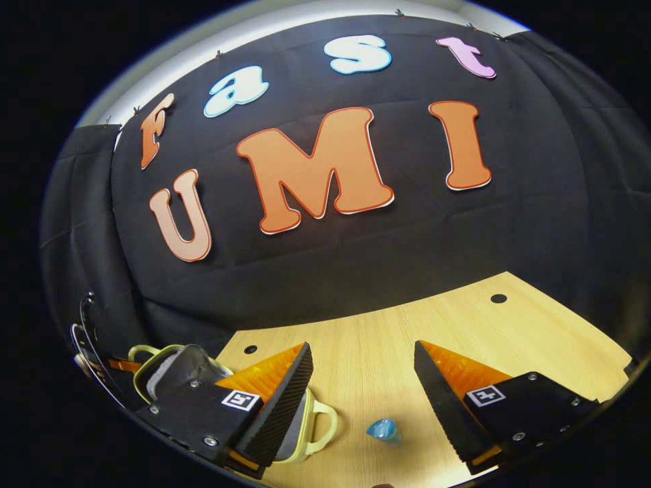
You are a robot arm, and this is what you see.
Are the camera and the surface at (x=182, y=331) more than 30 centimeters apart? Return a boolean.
True

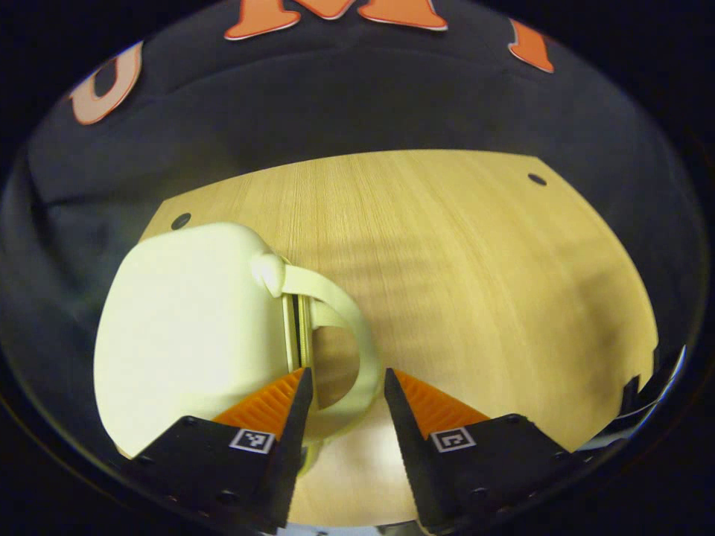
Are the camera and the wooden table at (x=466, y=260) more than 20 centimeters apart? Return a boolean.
True

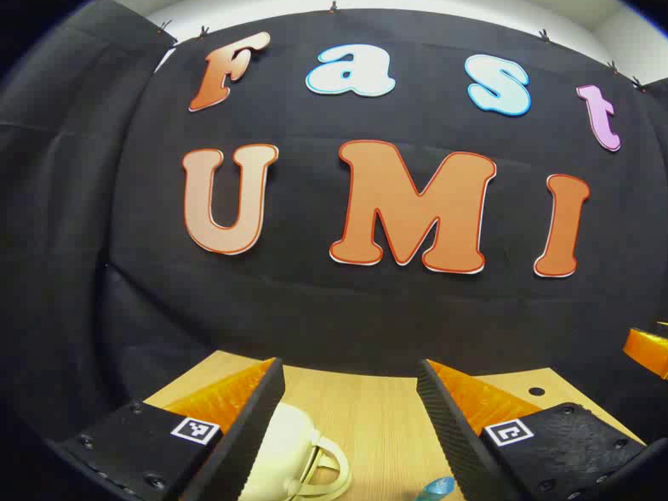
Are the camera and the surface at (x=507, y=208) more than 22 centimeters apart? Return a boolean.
True

